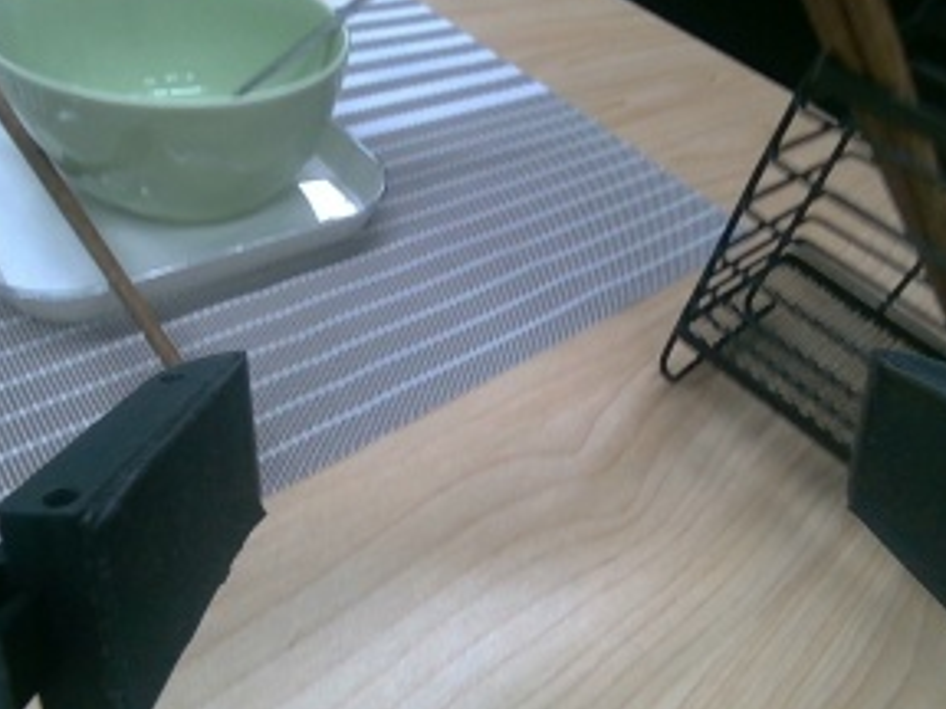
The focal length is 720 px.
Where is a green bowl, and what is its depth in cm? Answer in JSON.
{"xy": [119, 37], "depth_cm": 29.0}
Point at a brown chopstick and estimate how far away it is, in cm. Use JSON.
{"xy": [139, 310], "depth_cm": 21.2}
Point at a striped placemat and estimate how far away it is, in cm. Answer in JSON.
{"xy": [537, 228], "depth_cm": 32.3}
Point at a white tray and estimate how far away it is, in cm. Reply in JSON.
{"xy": [188, 260], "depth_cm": 24.2}
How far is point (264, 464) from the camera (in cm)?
21.4
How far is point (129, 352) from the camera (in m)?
0.232
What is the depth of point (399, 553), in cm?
20.3
